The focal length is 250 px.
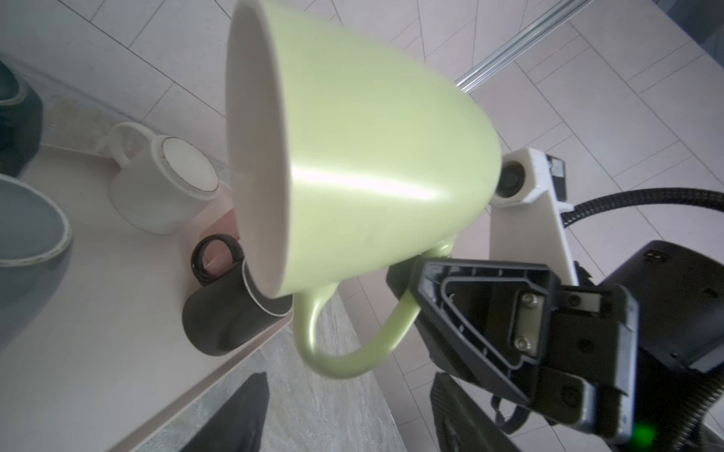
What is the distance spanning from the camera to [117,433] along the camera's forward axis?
191mm

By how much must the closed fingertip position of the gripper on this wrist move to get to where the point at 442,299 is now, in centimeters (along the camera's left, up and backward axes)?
(-4.2, 2.3, -2.4)

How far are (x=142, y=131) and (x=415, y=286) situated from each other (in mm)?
339

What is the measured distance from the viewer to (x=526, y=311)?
145 mm

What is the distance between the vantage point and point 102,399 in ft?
0.636

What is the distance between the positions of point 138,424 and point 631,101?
99.3 cm

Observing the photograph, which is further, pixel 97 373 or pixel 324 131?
pixel 97 373

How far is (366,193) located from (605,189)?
30.27 inches

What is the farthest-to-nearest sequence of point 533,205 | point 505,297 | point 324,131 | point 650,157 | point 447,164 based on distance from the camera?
point 650,157 > point 533,205 > point 505,297 > point 447,164 > point 324,131

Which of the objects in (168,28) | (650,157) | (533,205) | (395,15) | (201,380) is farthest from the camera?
(650,157)

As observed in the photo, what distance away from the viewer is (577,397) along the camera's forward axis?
11.8 centimetres

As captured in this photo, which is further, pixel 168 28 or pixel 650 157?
pixel 650 157

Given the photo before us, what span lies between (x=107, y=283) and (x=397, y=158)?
0.978 feet

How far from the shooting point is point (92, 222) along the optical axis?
250 millimetres

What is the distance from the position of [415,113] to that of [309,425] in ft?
1.348

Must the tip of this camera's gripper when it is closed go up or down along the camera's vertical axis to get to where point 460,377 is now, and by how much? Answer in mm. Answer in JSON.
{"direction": "down", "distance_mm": 21}

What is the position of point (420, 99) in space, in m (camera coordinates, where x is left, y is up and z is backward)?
(-0.020, 0.037, -0.073)

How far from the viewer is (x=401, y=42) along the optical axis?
0.505m

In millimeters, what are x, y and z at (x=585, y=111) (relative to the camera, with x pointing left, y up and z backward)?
(-558, 281, -603)

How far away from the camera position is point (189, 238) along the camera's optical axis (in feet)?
1.118

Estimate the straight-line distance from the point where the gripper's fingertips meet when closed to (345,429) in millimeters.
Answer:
410

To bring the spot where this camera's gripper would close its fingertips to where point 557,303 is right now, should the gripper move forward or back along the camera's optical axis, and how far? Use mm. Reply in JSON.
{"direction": "forward", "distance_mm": 55}

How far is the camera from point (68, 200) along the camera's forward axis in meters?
0.242

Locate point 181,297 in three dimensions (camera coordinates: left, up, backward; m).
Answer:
(0.195, -0.064, -0.290)

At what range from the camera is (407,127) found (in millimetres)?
71

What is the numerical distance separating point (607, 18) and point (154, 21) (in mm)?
946
